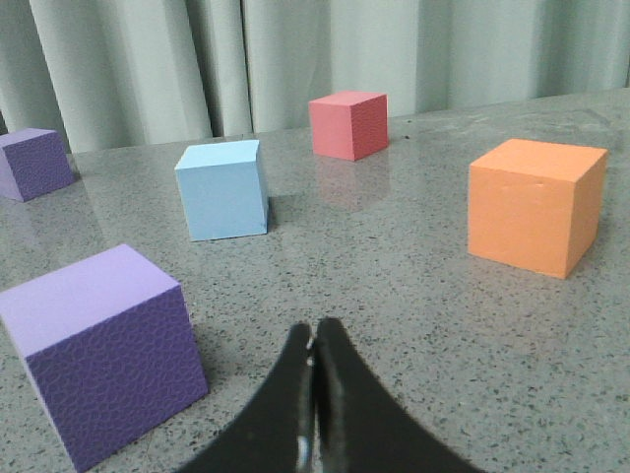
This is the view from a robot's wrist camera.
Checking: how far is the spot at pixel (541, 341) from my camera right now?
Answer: Estimated at 23.8 cm.
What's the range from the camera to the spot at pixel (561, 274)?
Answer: Estimated at 28.1 cm.
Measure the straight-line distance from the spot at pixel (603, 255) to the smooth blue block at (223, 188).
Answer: Around 25.8 cm, point to point.
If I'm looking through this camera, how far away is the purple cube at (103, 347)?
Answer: The camera is 18.9 cm from the purple cube at (103, 347).
